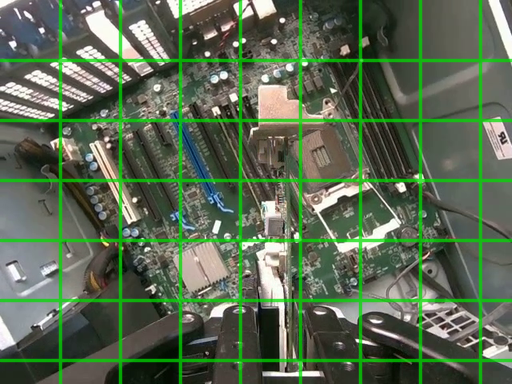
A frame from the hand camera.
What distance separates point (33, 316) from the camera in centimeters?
20.1 cm
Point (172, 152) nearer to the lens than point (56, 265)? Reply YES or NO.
NO
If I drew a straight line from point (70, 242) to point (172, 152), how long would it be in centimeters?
12.2 cm
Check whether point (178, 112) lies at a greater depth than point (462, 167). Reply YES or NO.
YES
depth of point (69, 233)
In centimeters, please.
27.4 cm
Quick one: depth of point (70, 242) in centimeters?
27.0 cm
